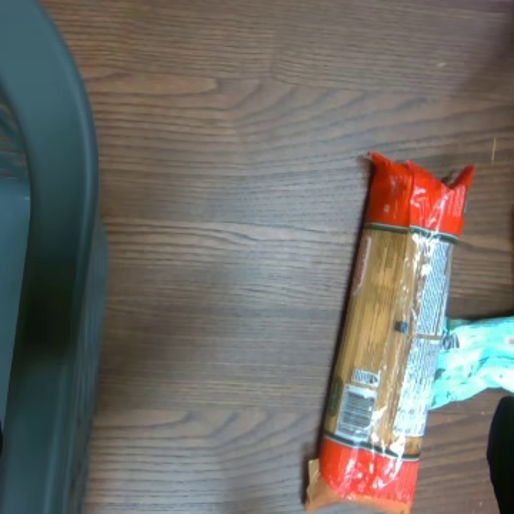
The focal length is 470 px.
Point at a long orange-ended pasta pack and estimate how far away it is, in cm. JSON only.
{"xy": [364, 469], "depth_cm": 37.6}
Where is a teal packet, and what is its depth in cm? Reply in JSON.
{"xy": [503, 351], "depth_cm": 38.8}
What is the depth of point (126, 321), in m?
0.392
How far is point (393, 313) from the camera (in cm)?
37.0
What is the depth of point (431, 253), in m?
0.366
